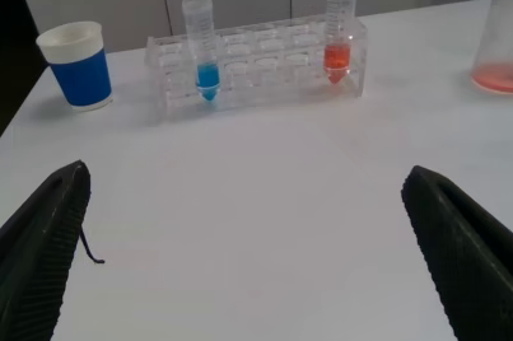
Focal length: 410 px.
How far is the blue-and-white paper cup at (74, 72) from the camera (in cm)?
49.5
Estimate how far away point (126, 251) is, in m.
0.336
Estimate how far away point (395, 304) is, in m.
0.268
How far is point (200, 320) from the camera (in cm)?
28.0
